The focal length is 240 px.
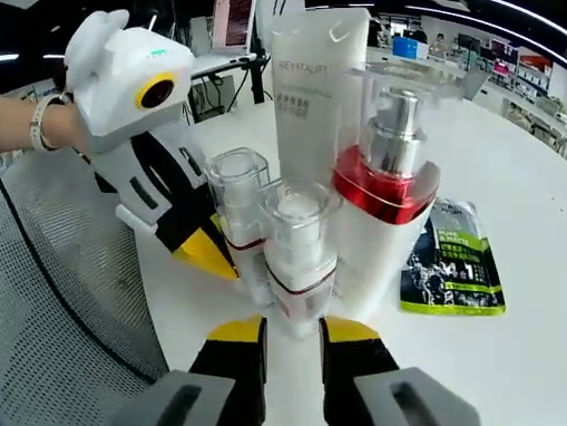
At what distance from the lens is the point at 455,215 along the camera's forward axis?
22.2 cm

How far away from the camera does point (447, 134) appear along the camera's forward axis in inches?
15.43

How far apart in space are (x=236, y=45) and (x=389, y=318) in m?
0.651

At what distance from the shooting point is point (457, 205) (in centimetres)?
23.5

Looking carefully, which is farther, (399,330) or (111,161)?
(399,330)

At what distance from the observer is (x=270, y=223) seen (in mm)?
85

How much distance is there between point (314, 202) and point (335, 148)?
0.087 ft

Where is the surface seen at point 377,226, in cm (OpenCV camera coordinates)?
(3.3, 0.5, 7.9)

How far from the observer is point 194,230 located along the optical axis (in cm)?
14.7

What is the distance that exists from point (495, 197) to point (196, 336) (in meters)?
0.404

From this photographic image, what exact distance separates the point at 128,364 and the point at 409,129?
234 millimetres

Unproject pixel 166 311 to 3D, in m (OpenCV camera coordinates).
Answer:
(-0.102, 0.085, 0.172)

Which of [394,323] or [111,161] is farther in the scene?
[394,323]

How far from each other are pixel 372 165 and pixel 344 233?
0.030 meters

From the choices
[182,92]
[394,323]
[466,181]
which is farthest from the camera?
[466,181]

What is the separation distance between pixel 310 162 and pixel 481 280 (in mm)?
202

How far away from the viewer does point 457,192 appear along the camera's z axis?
0.254 m

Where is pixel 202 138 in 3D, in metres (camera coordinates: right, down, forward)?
(-0.159, -0.144, 0.423)

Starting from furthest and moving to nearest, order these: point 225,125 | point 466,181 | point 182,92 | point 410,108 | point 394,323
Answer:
point 225,125 → point 466,181 → point 394,323 → point 182,92 → point 410,108

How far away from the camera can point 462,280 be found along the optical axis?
0.533 feet

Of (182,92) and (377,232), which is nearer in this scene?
(377,232)

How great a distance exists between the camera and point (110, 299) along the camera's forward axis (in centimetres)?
16.7

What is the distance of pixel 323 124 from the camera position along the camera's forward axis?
93mm
